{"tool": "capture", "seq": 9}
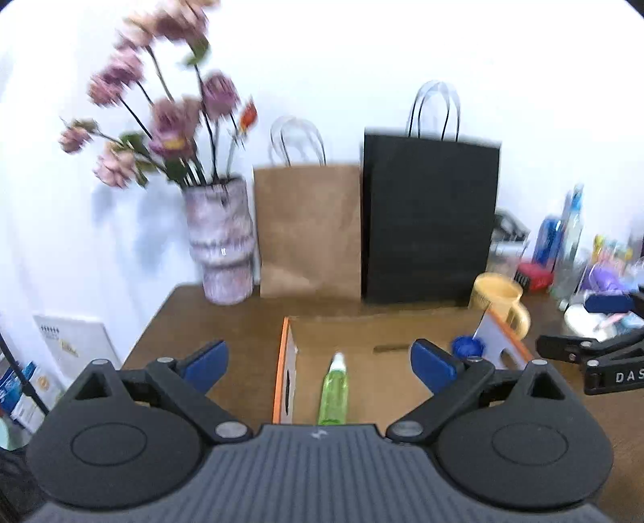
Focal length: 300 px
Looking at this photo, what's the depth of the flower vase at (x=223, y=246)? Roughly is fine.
Along the camera's viewing axis, the flower vase at (x=223, y=246) is 53 cm out.
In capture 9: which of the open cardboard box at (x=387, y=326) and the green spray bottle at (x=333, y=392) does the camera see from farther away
Of the two, the open cardboard box at (x=387, y=326) and the green spray bottle at (x=333, y=392), the farther is the open cardboard box.
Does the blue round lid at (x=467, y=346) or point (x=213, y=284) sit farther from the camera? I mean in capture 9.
In terms of distance to the camera, between the blue round lid at (x=467, y=346) and point (x=213, y=284) the larger belongs to point (x=213, y=284).
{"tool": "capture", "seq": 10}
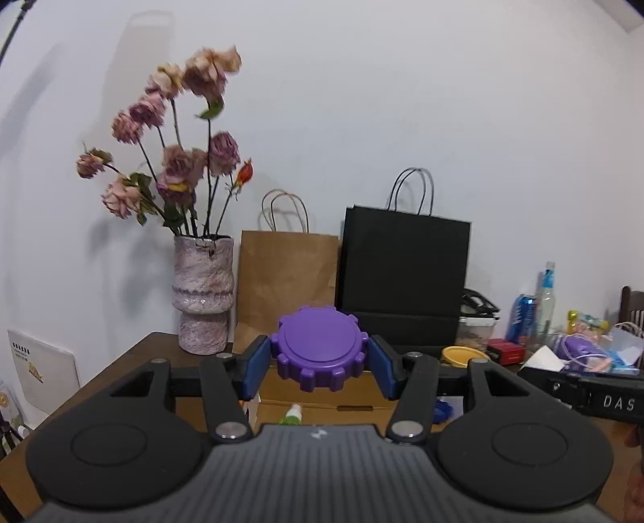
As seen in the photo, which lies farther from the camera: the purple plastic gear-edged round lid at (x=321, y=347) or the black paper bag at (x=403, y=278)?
Comparing how far the purple plastic gear-edged round lid at (x=321, y=347) and the black paper bag at (x=403, y=278) are from the camera, the farther is the black paper bag.
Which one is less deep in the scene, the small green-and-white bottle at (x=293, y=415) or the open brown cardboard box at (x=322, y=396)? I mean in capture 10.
Of the two, the small green-and-white bottle at (x=293, y=415) and the open brown cardboard box at (x=322, y=396), the one nearest the camera is the small green-and-white bottle.
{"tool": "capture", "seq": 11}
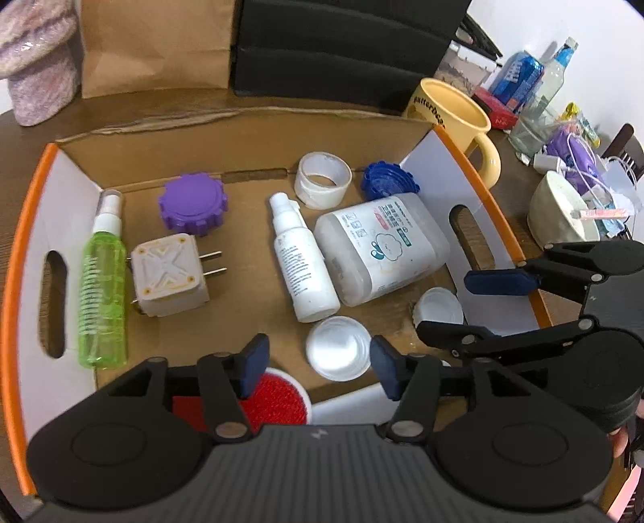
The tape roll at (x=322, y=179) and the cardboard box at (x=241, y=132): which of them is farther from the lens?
Between the tape roll at (x=322, y=179) and the cardboard box at (x=241, y=132), the one lying at greater depth is the tape roll.
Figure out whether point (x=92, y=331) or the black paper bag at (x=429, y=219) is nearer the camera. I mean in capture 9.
Of the black paper bag at (x=429, y=219) and point (x=92, y=331), nearest the camera position is the black paper bag at (x=429, y=219).
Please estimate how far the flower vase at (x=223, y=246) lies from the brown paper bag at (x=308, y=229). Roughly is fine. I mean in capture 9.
The real-world distance between the flower vase at (x=223, y=246) and the brown paper bag at (x=308, y=229) is approximately 16 cm.
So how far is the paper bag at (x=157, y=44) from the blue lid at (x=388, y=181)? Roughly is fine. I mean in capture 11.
Taking depth into account, the paper bag at (x=157, y=44) and the blue lid at (x=388, y=181) are 31 cm apart.
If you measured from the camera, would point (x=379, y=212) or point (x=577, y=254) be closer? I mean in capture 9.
Comparing how far point (x=379, y=212) and point (x=577, y=254) are from the camera, the nearer is point (x=379, y=212).
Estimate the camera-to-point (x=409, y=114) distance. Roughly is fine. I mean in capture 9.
The camera sees point (x=409, y=114) at a depth of 53 cm.
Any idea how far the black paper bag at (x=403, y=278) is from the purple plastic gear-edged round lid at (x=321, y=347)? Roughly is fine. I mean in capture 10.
Measured in 3D, the distance from the black paper bag at (x=403, y=278) to the purple plastic gear-edged round lid at (x=321, y=347) is 45 cm.
